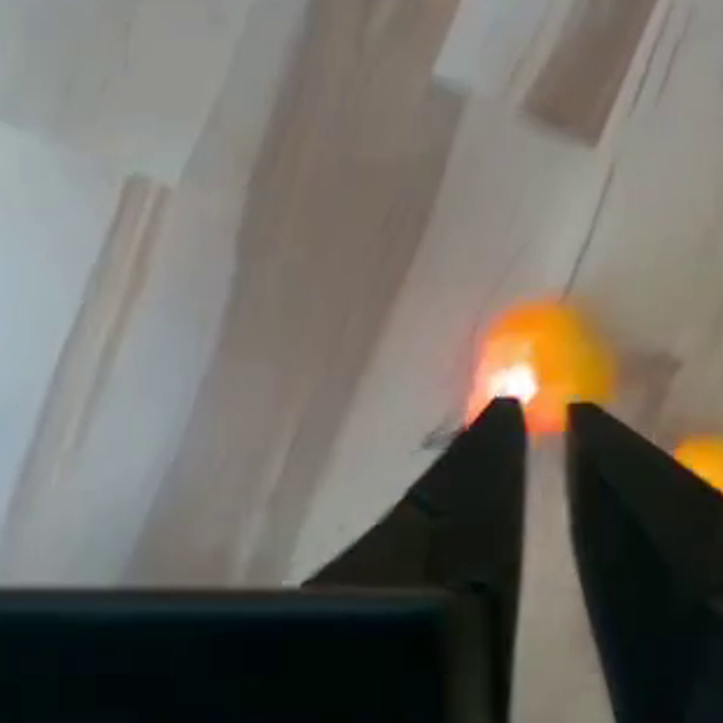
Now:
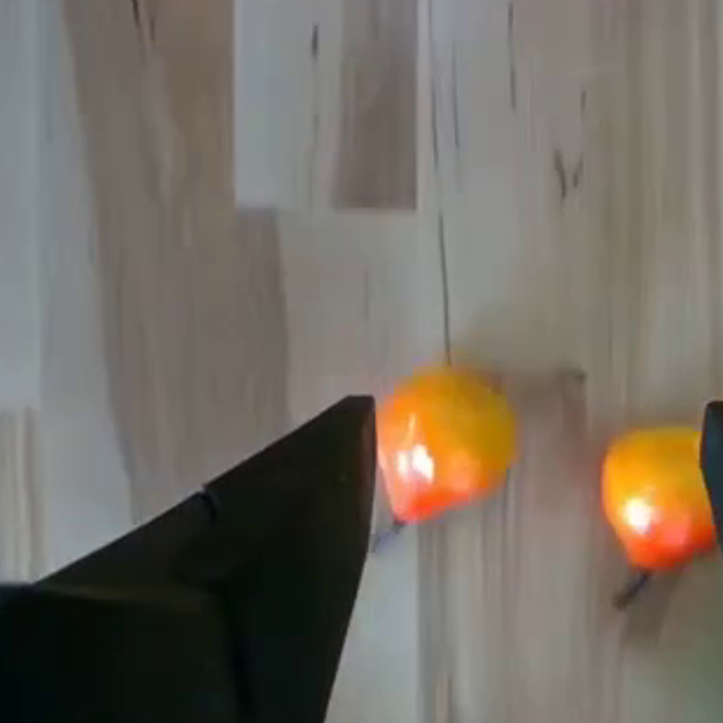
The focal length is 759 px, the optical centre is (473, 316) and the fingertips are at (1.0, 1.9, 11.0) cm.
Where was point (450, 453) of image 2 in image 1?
[551, 384]
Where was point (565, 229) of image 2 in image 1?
[719, 223]
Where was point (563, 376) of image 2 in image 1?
[660, 359]
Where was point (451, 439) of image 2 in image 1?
[557, 372]
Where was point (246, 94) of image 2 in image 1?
out of view
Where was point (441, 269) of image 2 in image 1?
[594, 212]
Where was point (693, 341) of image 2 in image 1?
out of view
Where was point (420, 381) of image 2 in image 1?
[540, 308]
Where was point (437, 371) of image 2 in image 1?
[556, 306]
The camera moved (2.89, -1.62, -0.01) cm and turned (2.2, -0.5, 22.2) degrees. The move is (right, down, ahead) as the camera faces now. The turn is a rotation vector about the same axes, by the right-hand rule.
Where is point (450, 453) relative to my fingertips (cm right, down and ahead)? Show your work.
In image 1: (551, 384)
Lens distortion: small
Without the rotation = (551, 384) rotated by (-2.2, 0.5, -22.2) degrees = (583, 377)
Shift in x = 583 - 450 = 133 px
Pixels from centre = 583 - 473 = 110 px
Depth = (focal length * move right - pixels from centre * move ahead) / shift = (759 * 2.89 - 110 * (-0.01)) / 133 = (2193.51 - (-1.1)) / 133 = 2194.61 / 133 = 16.5 cm
Right of the camera = (x - centre x) * depth / focal length = (450 - 473) * 16.5 / 759 = -0.5 cm
Down from the camera = (y - centre y) * depth / focal length = (453 - 316) * 16.5 / 759 = 3.0 cm
From the fingertips = (right, down, depth) - fingertips = (-0.5, 3.0, 16.5) - (1.0, 1.9, 11.0) = (-1.5, 1.1, 5.5) cm
Is that point where the fingertips would close? no
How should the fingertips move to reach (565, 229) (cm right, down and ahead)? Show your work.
In image 1: (719, 223)
Lens distortion: small
Without the rotation = (719, 223) rotated by (-2.2, 0.5, -22.2) degrees = (677, 165)
Shift in x = 677 - 565 = 112 px
Pixels from centre = 677 - 473 = 204 px
Depth = (focal length * move right - pixels from centre * move ahead) / shift = (759 * 2.89 - 204 * (-0.01)) / 112 = (2193.51 - (-2.04)) / 112 = 2195.55 / 112 = 19.6 cm
Right of the camera = (x - centre x) * depth / focal length = (565 - 473) * 19.6 / 759 = 2.4 cm
Down from the camera = (y - centre y) * depth / focal length = (229 - 316) * 19.6 / 759 = -2.2 cm
From the fingertips = (right, down, depth) - fingertips = (2.4, -2.2, 19.6) - (1.0, 1.9, 11.0) = (1.4, -4.1, 8.6) cm
Is that point where the fingertips would close? no
